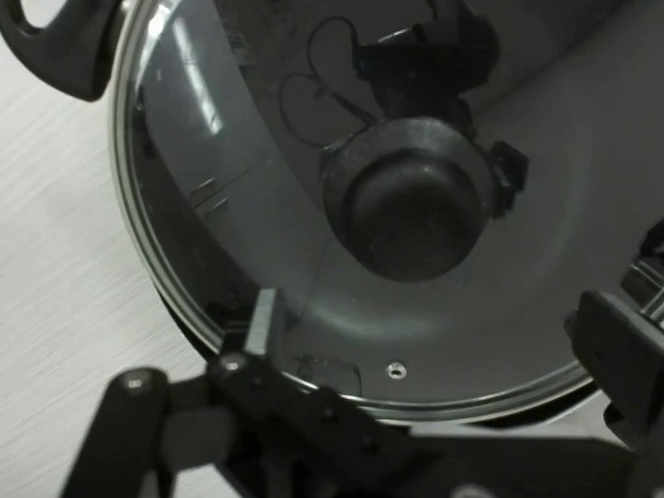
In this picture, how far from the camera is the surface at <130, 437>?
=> 3.7 inches
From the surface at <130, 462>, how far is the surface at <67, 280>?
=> 12.4 inches
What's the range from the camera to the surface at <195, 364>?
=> 14.7 inches
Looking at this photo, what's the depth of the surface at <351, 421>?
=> 3.6 inches
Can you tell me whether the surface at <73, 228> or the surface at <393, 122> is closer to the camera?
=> The surface at <393, 122>
